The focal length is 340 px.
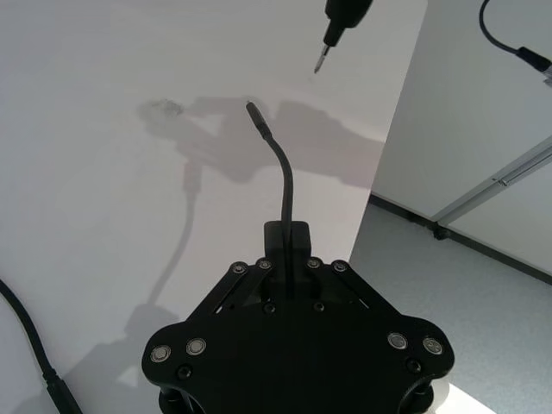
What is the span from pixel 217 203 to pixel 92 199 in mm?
102

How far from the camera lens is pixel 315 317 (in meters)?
0.115

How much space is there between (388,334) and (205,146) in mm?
277

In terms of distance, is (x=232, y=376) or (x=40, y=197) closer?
(x=232, y=376)

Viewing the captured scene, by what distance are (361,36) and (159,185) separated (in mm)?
531

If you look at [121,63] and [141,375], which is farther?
[121,63]

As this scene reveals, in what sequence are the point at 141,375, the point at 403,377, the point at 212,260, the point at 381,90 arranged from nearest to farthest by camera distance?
the point at 403,377, the point at 141,375, the point at 212,260, the point at 381,90

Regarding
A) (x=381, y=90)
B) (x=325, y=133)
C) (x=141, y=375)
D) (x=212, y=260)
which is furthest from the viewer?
(x=381, y=90)

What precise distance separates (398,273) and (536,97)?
710 millimetres

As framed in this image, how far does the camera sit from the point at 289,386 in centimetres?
9.3

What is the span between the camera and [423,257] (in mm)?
1336

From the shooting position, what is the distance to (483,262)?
4.749 ft

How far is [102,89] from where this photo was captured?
0.329 m

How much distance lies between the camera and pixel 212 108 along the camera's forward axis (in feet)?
1.237

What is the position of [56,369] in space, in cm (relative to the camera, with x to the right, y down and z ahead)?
(-13.0, 9.6, 20.0)

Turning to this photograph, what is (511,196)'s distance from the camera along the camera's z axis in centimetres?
104.2

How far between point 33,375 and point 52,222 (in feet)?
0.336

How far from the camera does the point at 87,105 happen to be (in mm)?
312

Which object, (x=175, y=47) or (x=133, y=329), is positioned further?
(x=175, y=47)

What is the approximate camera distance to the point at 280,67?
18.66 inches

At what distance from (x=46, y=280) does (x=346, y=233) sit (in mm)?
264

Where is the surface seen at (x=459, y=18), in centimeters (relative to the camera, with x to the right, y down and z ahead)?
(38.3, -39.5, 69.9)

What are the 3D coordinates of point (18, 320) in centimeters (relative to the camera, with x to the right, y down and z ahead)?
(-15.7, 6.9, 20.6)
